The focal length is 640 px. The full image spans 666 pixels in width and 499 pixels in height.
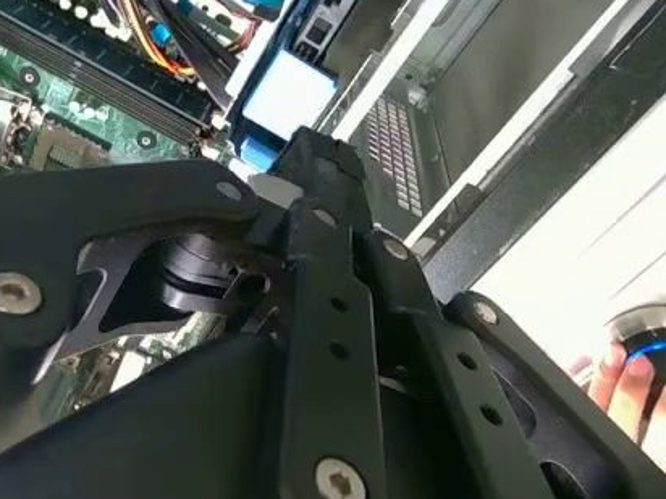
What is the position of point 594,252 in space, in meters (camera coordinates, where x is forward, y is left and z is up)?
(0.430, -0.167, -0.001)

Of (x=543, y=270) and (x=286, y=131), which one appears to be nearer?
(x=286, y=131)

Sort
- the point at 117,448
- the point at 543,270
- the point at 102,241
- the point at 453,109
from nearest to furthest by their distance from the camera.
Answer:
the point at 117,448 < the point at 102,241 < the point at 453,109 < the point at 543,270

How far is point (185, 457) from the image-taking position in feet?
0.22

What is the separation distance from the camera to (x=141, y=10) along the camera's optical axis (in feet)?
0.93

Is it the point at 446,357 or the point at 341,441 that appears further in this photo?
the point at 446,357

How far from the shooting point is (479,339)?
0.12 metres

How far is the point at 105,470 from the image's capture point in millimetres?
61

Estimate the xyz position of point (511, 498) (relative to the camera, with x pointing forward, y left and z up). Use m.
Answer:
(0.076, -0.020, -0.028)

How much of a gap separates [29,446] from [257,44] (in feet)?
0.55

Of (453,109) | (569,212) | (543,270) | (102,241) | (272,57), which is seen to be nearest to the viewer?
(102,241)

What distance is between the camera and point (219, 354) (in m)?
0.08

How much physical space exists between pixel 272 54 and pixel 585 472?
0.504 ft

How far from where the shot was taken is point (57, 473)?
0.06 meters

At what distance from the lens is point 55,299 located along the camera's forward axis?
0.234 feet

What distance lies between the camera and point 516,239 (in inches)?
8.38

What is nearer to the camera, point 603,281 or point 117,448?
point 117,448

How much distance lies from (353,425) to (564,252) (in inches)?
15.22

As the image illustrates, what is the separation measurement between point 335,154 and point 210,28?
0.20 metres

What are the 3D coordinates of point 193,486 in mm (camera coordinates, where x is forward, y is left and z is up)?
(65, 14, -24)

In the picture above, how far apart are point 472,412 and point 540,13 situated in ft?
0.75

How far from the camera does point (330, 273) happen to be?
0.10m

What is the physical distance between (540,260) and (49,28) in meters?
0.33
